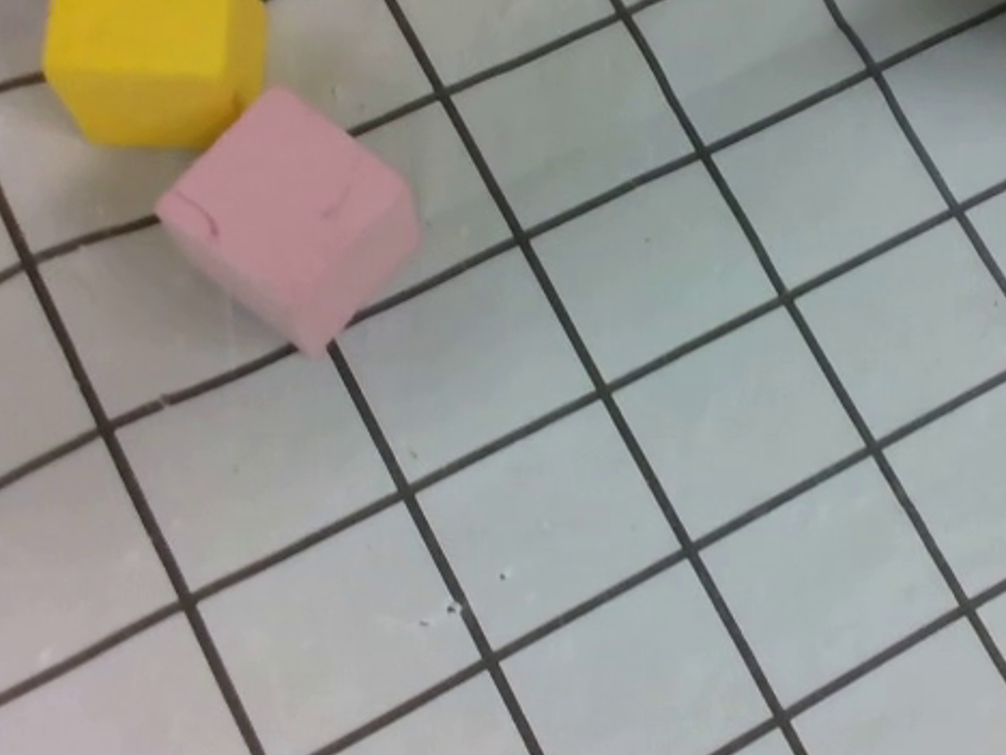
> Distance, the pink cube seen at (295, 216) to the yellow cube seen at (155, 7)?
Estimated: 5.2 centimeters.
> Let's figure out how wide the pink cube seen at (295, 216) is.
4.5 centimeters wide.
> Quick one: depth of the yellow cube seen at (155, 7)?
The depth is 26.3 centimeters.
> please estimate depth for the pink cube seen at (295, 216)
Close to 25.6 centimeters.
